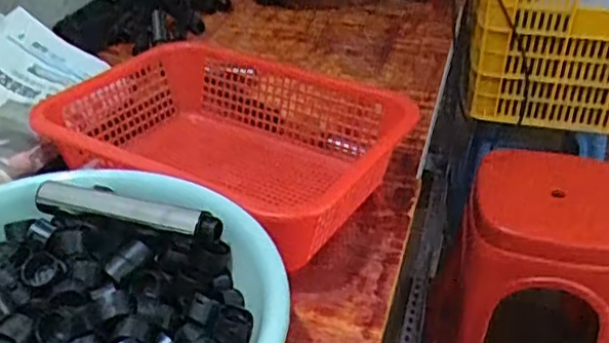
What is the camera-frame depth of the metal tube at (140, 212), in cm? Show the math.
Opposite edges: (37, 193), (222, 228)
Physical span across the line of sight ≈ 14.7 cm
Span in the image = √((222 - 37)² + (228 - 193)²) = 188 px
Focal length ≈ 650 px
Depth = focal length · physical span / span in the image = 650 · 14.7 / 188 = 50.8 cm
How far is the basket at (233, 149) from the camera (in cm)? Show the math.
Opposite edges: (47, 97), (336, 232)
Physical span across the line of sight ≈ 33.8 cm
Span in the image = √((336 - 47)² + (232 - 97)²) = 319 px
Depth = focal length · physical span / span in the image = 650 · 33.8 / 319 = 68.9 cm
